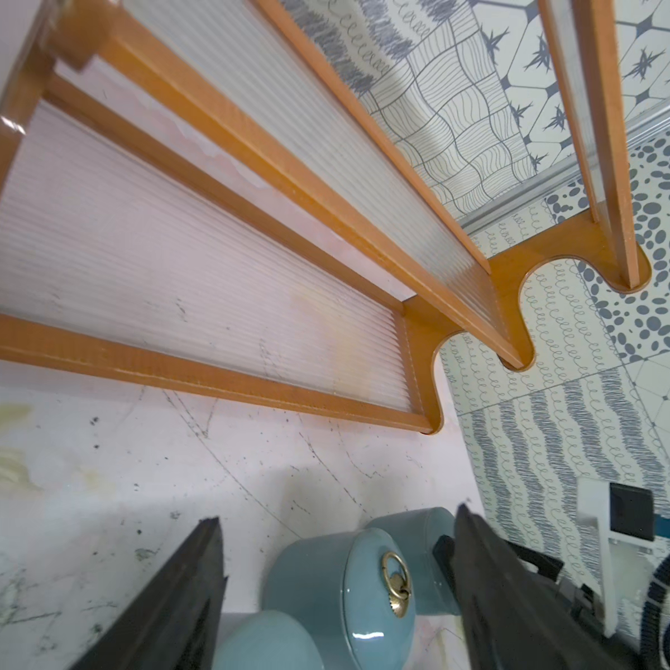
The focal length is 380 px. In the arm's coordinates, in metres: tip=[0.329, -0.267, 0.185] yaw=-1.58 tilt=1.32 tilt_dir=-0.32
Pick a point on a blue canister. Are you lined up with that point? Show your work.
Blue canister: at (334, 591)
Spot straight below the gripper: (65, 599)
Gap right in the image ≈ 0.117 m
Gap up in the image ≈ 0.009 m
Image right, in the arm's axes = (cos(yaw), sin(yaw)) = (cos(-1.58), sin(-1.58)) = (-0.009, -1.000)
Image up, in the arm's axes = (-sin(yaw), cos(yaw)) = (1.000, -0.009)
Move = gap right · image right + gap up · image up = 0.117 · (-0.009, -1.000) + 0.009 · (1.000, -0.009) = (0.008, -0.117) m
New position = tip + move = (0.329, -0.267) + (0.008, -0.117) = (0.337, -0.384) m
Distance to move = √(0.008² + (-0.117)²) = 0.117 m
Lined up (within 0.02 m)? 0.117 ≥ 0.02, so no
